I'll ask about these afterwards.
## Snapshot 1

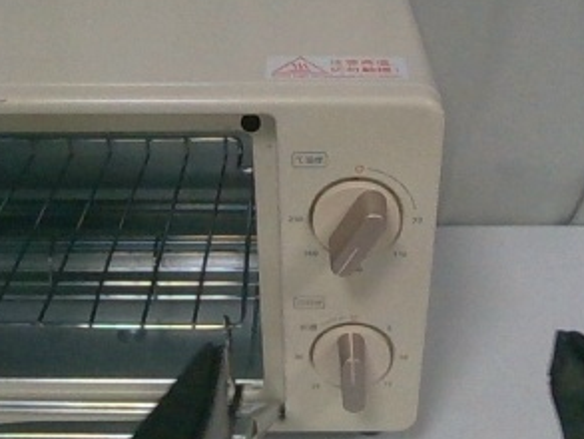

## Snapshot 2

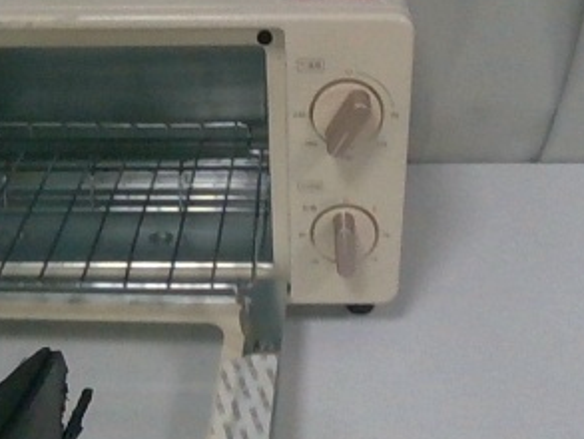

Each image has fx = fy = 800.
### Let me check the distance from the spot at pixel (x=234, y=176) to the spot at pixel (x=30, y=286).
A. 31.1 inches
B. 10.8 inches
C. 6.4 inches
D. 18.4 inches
C

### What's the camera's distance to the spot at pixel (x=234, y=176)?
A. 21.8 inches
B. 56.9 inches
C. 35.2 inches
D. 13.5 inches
A

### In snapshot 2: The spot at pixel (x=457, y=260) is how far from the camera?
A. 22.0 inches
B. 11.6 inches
A

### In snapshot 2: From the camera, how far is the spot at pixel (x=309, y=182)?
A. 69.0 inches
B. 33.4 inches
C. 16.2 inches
C

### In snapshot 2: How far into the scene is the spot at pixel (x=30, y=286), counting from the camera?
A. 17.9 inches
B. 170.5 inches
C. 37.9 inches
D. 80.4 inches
A

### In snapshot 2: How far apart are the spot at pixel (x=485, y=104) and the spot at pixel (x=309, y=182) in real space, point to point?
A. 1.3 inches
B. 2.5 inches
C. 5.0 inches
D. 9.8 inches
D

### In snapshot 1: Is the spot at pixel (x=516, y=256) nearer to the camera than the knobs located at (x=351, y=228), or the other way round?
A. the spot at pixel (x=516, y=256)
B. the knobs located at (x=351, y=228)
B

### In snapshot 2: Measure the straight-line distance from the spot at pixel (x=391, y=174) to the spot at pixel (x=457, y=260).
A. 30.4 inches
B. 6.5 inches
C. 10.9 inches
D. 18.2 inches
B

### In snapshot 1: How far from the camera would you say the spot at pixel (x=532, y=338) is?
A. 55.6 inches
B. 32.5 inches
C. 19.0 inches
C

